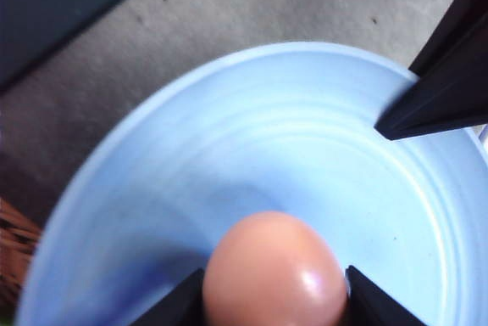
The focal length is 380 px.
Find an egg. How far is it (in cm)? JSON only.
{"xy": [275, 299], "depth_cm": 9.9}
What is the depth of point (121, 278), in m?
0.127
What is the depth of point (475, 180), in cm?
15.9
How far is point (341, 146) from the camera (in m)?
0.157
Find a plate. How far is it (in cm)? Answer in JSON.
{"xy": [266, 129], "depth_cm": 14.4}
